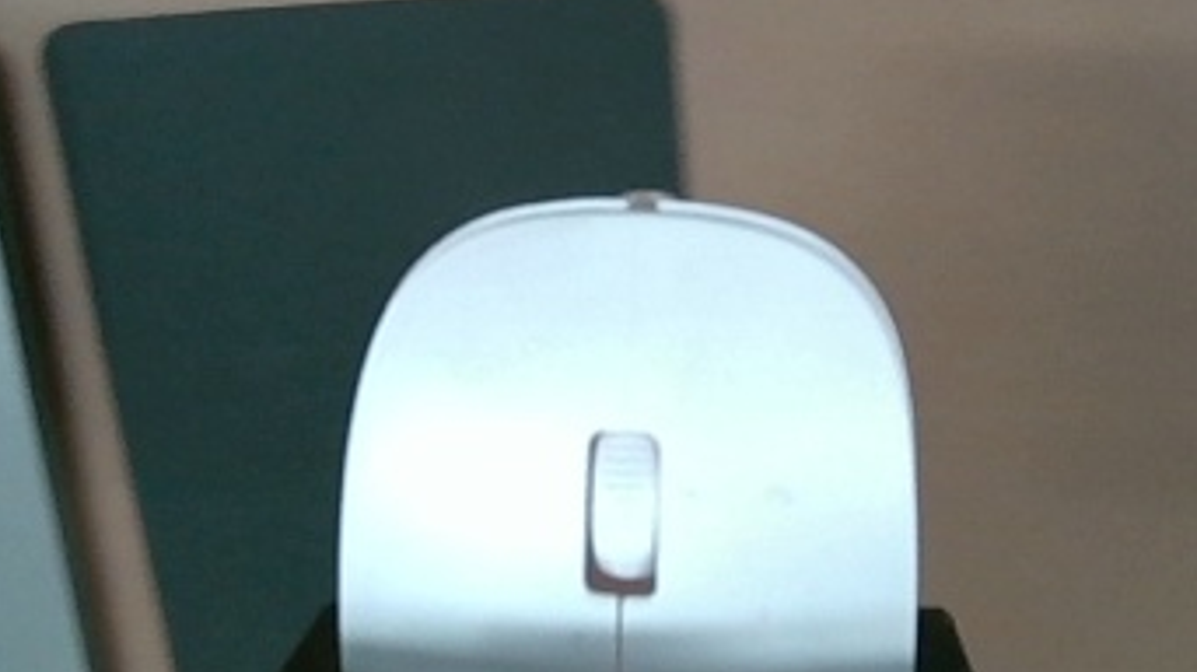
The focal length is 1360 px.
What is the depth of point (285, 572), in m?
0.383
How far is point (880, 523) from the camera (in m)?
0.128
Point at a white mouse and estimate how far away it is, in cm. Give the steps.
Location: (631, 470)
Endpoints: (341, 612), (915, 612)
Size in pixels = 915 - 341 = 574 px
Physical size: about 5.6 cm
Distance from the camera = focal length * physical size / size in pixels = 1360 * 5.6 / 574 = 13.3 cm
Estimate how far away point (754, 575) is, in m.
0.128
